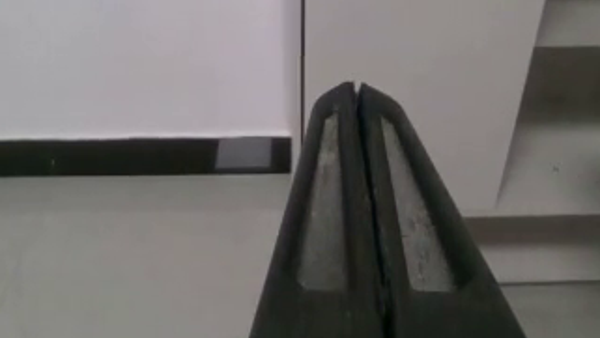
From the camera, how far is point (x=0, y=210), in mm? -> 911 millimeters
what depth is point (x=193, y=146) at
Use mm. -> 940 millimeters
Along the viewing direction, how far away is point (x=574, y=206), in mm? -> 762 millimeters
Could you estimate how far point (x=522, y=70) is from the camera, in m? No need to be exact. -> 0.62 meters
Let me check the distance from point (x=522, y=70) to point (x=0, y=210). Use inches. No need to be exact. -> 30 inches
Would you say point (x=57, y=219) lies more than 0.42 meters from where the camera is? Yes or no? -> Yes
